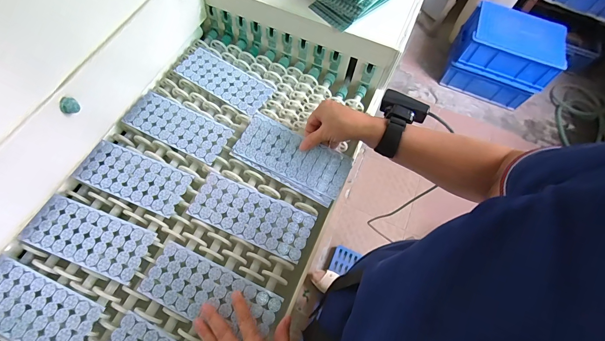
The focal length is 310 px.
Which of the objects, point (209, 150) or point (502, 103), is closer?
point (209, 150)

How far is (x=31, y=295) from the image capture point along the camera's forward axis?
0.420 m

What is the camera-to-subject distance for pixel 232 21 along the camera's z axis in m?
0.655

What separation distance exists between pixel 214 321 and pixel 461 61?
1.886 metres

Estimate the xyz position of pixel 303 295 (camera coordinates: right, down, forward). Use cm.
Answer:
(0.2, 55.6, 137.3)

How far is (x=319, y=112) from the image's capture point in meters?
0.517

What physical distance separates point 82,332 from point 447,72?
6.580 feet

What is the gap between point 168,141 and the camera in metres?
0.546

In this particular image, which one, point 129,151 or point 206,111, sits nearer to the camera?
point 129,151

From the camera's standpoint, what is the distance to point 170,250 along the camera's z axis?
46.0 cm

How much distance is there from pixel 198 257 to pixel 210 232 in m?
0.043

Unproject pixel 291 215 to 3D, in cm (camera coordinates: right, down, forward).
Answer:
(-1.8, 7.2, 50.0)

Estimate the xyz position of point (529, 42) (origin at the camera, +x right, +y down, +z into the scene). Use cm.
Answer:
(117.0, -66.1, 164.4)

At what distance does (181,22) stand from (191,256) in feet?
1.566

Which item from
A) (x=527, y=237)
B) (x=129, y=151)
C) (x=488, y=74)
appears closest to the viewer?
(x=527, y=237)

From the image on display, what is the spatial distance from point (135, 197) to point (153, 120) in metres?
0.152

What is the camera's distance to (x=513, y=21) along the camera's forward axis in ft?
5.527

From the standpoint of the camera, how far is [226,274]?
17.80 inches

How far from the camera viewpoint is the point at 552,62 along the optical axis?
160.6 cm

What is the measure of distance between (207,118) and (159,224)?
0.209 m

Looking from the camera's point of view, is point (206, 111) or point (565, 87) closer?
point (206, 111)

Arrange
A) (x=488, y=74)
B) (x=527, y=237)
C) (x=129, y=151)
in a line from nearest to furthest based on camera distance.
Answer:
(x=527, y=237) → (x=129, y=151) → (x=488, y=74)

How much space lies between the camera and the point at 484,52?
1700 mm
